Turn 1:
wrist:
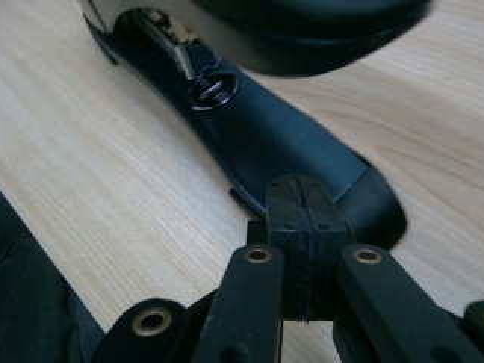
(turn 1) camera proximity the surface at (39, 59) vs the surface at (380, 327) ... The surface at (380, 327)
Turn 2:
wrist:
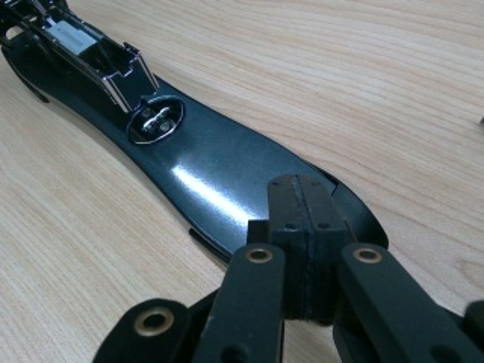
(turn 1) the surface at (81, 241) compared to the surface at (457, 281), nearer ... The surface at (457, 281)
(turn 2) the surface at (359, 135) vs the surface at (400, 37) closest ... The surface at (359, 135)
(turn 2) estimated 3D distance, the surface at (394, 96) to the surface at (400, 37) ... 43 mm
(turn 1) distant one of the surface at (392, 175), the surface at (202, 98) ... The surface at (202, 98)
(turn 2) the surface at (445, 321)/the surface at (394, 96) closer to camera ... The surface at (445, 321)
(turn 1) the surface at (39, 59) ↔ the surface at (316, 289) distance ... 255 mm
